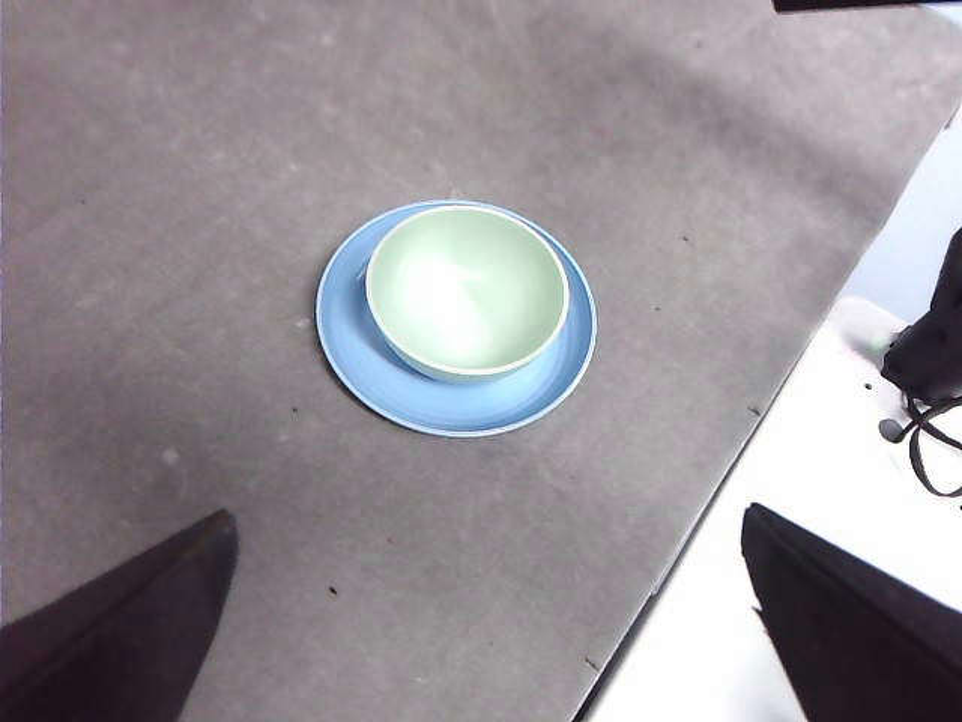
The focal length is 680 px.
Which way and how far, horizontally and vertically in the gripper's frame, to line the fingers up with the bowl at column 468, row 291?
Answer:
left 1.9 cm; down 5.8 cm
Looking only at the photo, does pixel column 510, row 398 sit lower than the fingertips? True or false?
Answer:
false
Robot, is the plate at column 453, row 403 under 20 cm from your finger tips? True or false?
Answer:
false
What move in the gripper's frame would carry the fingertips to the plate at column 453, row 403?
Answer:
left 2.8 cm; down 12.1 cm; forward 32.5 cm
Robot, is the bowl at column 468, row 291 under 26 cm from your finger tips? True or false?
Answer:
false
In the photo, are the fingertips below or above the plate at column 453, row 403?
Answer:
below
